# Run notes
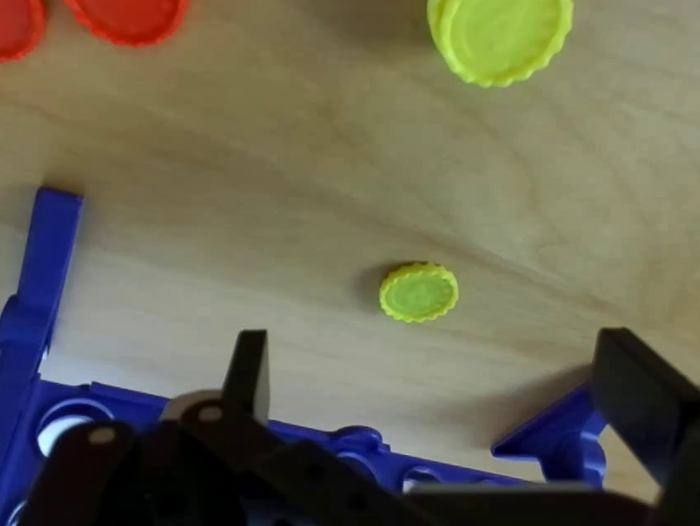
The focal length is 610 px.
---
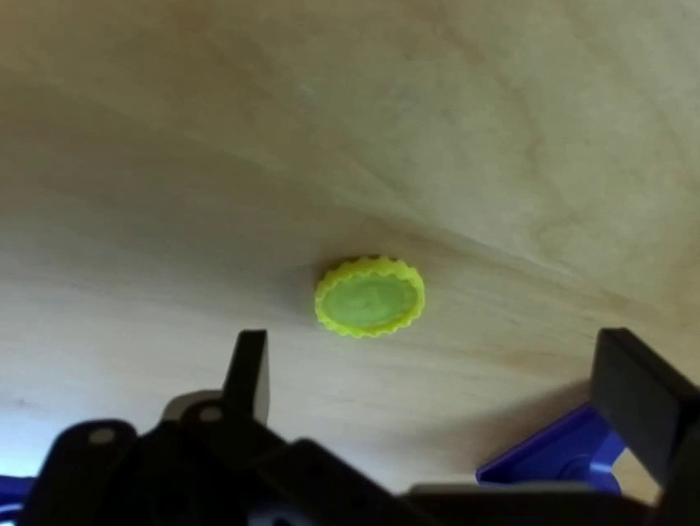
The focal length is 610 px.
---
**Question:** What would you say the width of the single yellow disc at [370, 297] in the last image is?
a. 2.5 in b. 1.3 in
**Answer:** b

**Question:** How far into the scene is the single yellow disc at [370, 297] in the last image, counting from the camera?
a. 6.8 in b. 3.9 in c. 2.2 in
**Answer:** a

